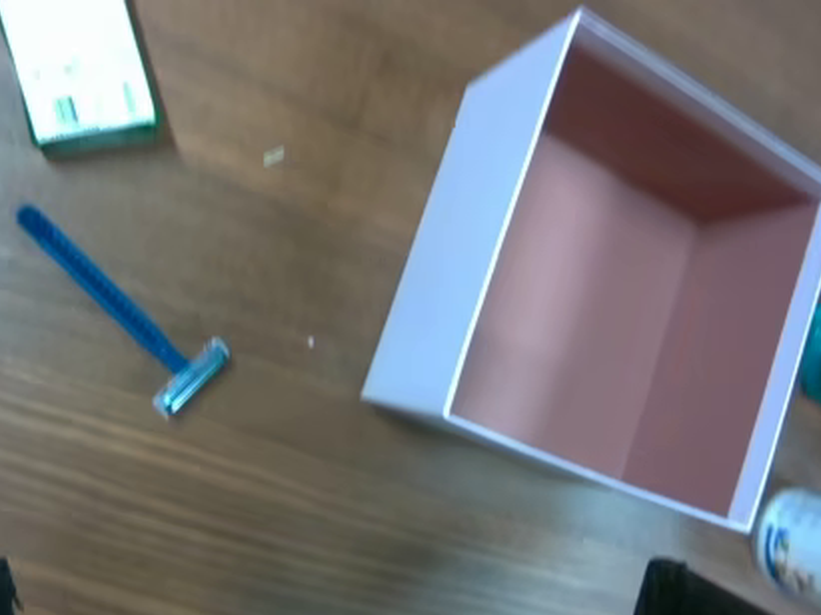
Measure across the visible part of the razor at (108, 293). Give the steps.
True span: about 11.7 cm
Endpoints: (21, 206), (203, 388)
Apparent span = sqrt((203 - 21)^2 + (388 - 206)^2) = 257 px
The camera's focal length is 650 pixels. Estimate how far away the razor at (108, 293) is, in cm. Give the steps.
Depth = focal length * true span / apparent span = 650 * 11.7 / 257 = 29.6 cm
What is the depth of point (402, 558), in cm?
36.3
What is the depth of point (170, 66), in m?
0.318
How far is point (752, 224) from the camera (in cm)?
38.6
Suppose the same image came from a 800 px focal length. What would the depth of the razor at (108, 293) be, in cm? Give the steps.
Depth = focal length * true span / apparent span = 800 * 11.7 / 257 = 36.4 cm
